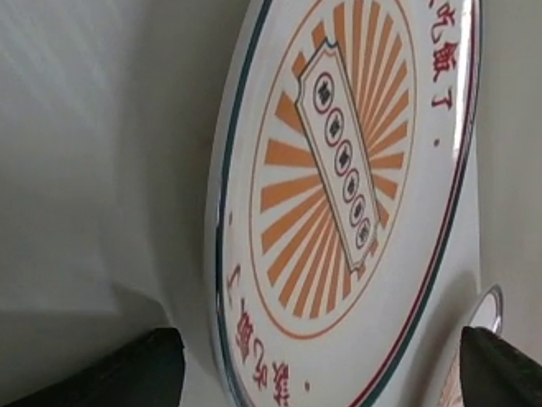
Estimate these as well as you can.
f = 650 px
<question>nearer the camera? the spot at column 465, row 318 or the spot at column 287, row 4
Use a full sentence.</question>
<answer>In the depth comparison of the spot at column 465, row 318 and the spot at column 287, row 4, the closer one is the spot at column 287, row 4.</answer>
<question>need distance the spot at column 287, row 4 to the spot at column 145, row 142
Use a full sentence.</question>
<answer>The 3D distance between the spot at column 287, row 4 and the spot at column 145, row 142 comes to 4.9 cm.</answer>
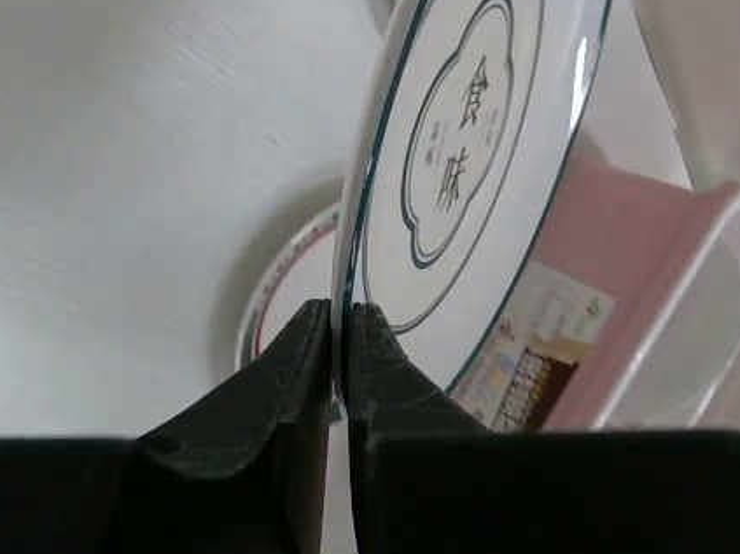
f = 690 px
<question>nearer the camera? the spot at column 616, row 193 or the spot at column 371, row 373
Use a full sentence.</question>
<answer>In the depth comparison of the spot at column 616, row 193 and the spot at column 371, row 373, the closer one is the spot at column 371, row 373.</answer>
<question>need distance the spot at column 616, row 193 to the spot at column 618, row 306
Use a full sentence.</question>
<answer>The 3D distance between the spot at column 616, row 193 and the spot at column 618, row 306 comes to 9.8 cm.</answer>
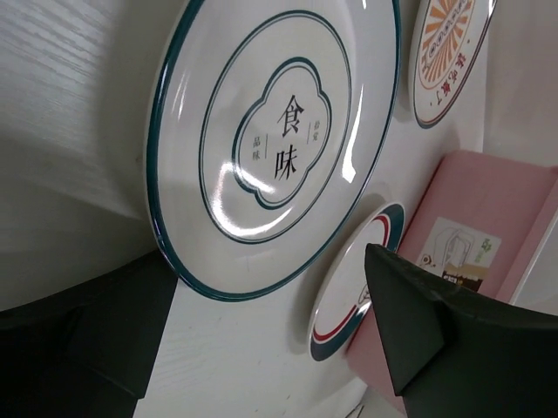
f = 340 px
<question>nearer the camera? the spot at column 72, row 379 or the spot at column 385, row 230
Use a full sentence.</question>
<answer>In the depth comparison of the spot at column 72, row 379 and the spot at column 385, row 230, the closer one is the spot at column 72, row 379.</answer>
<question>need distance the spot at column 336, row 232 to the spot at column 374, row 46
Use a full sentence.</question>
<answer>The 3D distance between the spot at column 336, row 232 and the spot at column 374, row 46 comes to 12.3 cm.</answer>
